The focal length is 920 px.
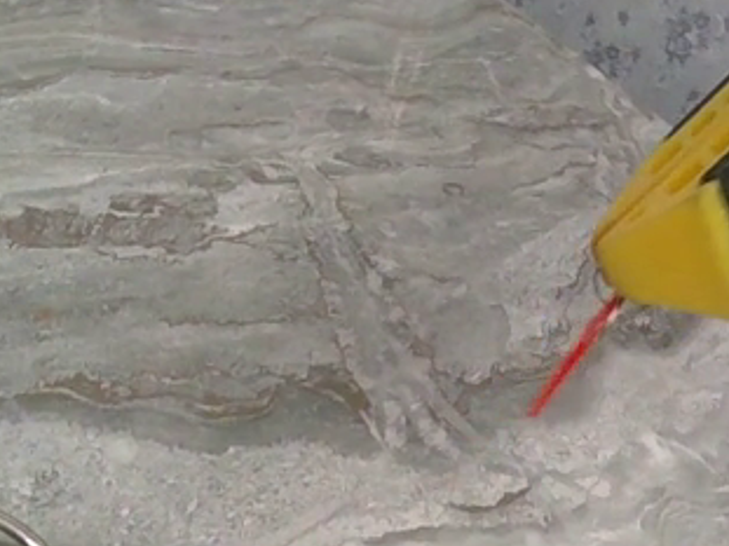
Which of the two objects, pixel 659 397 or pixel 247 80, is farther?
pixel 247 80

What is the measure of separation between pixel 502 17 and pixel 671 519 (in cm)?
46.1

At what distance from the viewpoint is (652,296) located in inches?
8.22

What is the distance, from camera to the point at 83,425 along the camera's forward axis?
359 mm

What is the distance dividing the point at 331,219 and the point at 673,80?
0.40 meters

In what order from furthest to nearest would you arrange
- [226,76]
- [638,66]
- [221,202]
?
[638,66]
[226,76]
[221,202]

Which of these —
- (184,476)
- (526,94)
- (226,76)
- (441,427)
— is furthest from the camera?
(526,94)

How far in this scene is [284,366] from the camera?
405 millimetres

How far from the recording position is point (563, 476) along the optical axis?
39.4cm

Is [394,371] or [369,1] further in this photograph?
[369,1]

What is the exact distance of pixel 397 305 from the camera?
45.2cm

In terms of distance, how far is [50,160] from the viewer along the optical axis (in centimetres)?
46.8

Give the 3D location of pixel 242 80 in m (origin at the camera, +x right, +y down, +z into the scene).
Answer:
(-0.068, -0.110, 0.563)

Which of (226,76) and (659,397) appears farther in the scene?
(226,76)

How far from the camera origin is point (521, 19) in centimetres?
73.7

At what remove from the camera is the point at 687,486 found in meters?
0.41

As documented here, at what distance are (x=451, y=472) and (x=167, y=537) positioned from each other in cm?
11.7

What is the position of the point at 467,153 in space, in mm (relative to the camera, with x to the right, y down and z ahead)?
(64, -73, 569)

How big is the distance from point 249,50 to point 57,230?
20.5 centimetres

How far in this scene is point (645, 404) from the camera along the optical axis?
0.44 m

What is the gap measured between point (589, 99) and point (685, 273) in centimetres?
49.6

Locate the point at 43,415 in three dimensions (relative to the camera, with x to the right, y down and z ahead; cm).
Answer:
(-11.7, 5.4, 35.9)
